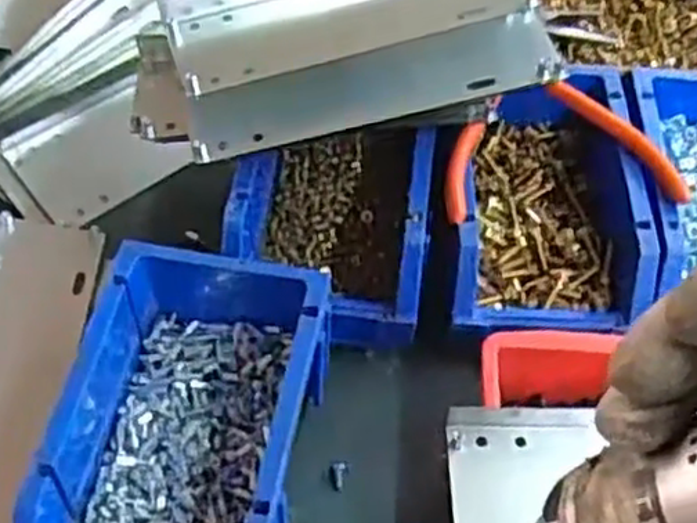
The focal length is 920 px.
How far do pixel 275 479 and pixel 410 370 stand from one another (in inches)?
5.48

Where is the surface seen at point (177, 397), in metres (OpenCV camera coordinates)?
(-0.082, 0.065, 0.442)

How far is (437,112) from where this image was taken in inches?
18.34

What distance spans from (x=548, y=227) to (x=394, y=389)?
124 millimetres

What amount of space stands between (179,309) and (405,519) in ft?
0.495

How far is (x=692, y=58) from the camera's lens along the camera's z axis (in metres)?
0.631

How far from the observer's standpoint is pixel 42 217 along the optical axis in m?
0.537

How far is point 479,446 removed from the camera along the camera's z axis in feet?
1.288

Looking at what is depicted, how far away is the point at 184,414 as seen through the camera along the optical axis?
43.5cm

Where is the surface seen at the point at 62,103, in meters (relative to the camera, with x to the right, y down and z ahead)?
(-0.173, -0.096, 0.563)

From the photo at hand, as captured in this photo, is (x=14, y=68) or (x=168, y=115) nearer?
(x=168, y=115)

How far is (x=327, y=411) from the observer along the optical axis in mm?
471

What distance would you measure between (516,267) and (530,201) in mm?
51

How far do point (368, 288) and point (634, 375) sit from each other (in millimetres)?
300

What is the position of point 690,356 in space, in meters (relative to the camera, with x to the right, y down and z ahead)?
(0.077, 0.021, 0.205)

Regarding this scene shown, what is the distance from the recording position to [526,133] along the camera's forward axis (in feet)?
1.807

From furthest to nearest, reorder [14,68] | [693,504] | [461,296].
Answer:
1. [14,68]
2. [461,296]
3. [693,504]

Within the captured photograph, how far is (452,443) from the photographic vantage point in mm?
395

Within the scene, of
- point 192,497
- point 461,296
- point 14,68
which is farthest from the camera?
point 14,68

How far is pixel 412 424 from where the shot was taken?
1.522ft

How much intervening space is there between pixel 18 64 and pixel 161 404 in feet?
0.864

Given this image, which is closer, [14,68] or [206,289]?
[206,289]

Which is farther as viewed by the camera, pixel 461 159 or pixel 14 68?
pixel 14 68
